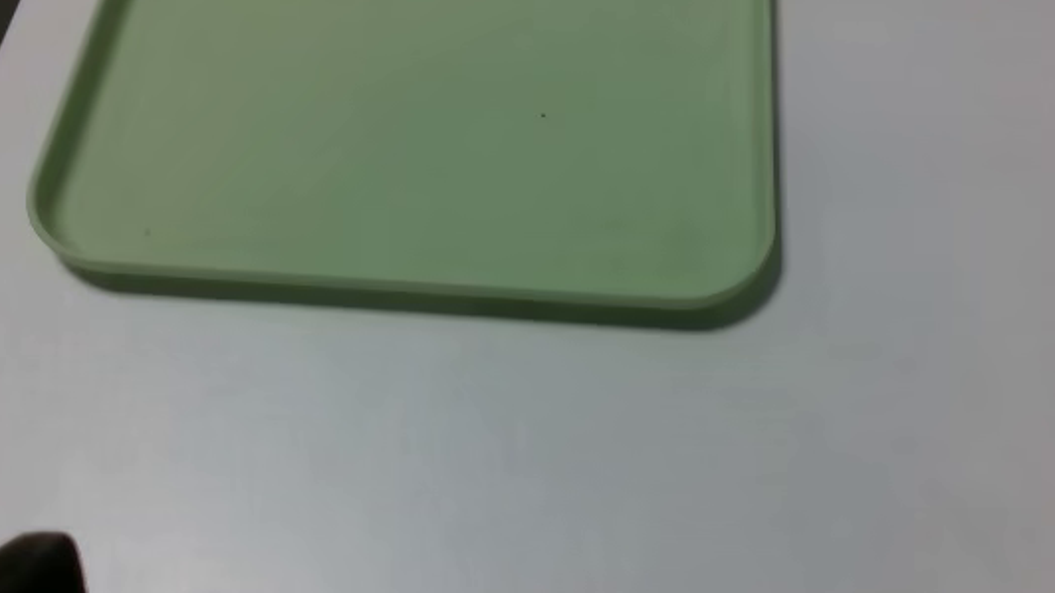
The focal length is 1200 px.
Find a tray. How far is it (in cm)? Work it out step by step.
Location: (437, 66)
Opposite edges: (74, 77), (774, 77)
Apparent span = 774 - 74 = 700 px
Physical span ≈ 27.3 cm
Depth = focal length × physical span / apparent span = 1200 × 27.3 / 700 = 46.8 cm
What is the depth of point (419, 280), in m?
0.425
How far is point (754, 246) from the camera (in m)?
0.432
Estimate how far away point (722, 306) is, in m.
0.422
